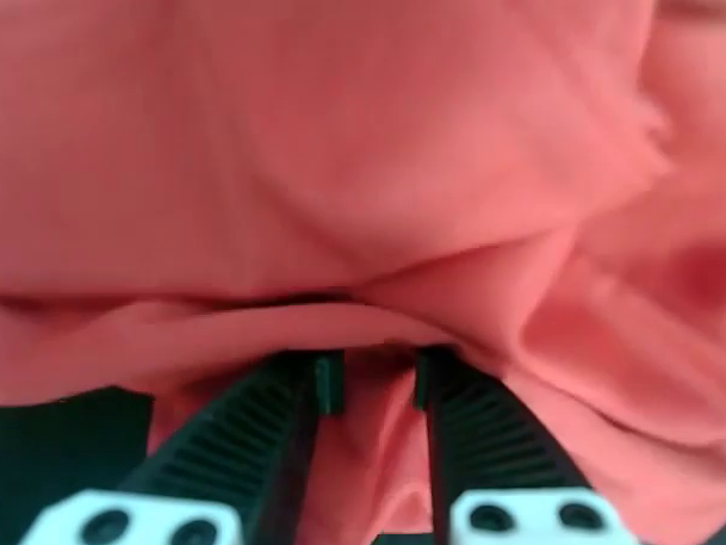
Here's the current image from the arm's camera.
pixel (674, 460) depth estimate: 138 mm
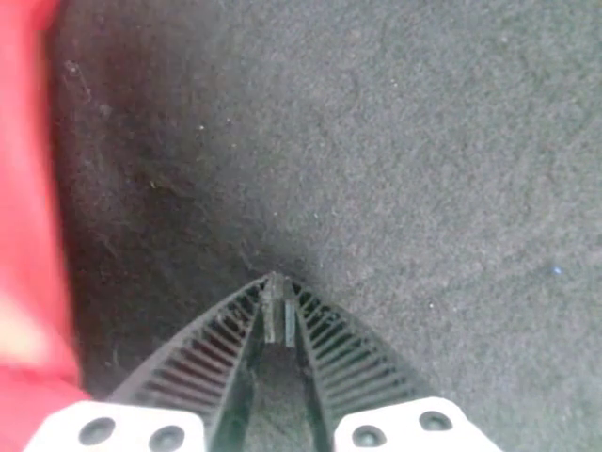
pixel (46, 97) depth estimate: 159 mm
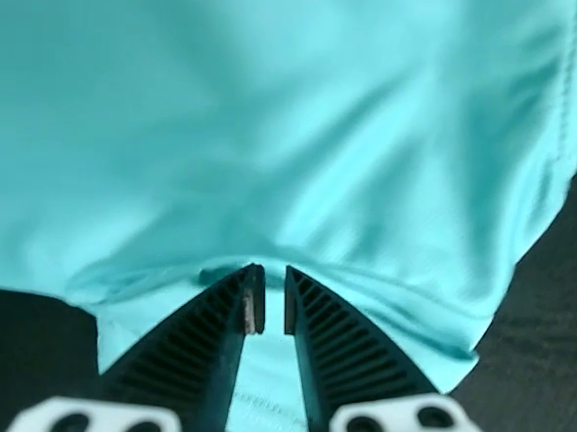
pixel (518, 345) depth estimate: 182 mm
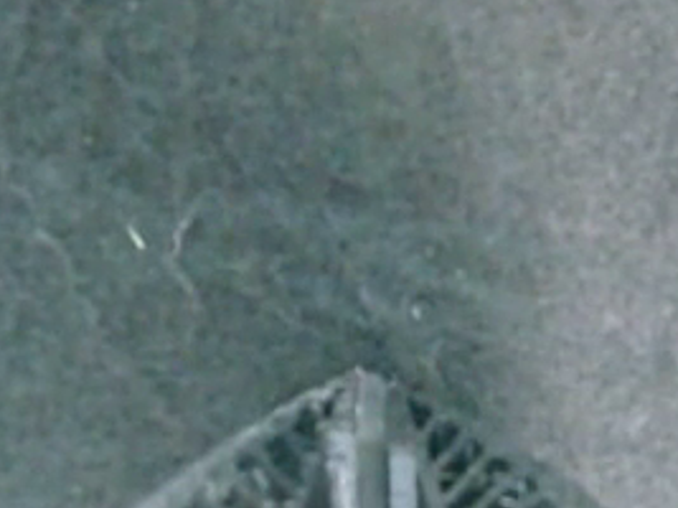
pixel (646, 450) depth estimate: 128 mm
